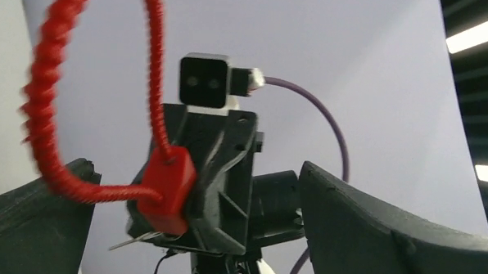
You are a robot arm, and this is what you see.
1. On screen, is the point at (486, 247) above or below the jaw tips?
The point at (486, 247) appears below the jaw tips in the picture.
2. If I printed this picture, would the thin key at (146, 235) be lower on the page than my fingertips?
Yes.
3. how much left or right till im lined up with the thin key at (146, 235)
1.2 in to the left, roughly.
